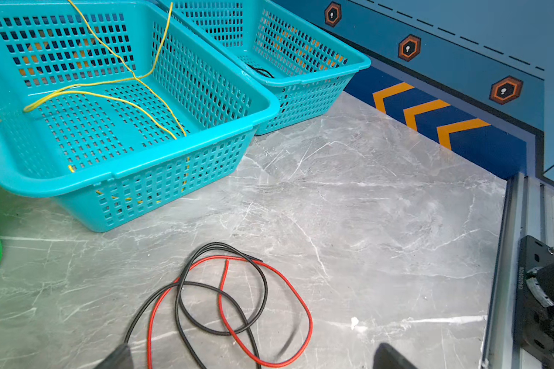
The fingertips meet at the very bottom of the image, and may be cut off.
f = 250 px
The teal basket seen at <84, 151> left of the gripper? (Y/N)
Y
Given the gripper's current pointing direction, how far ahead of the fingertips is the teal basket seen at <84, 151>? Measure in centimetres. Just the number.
26.8
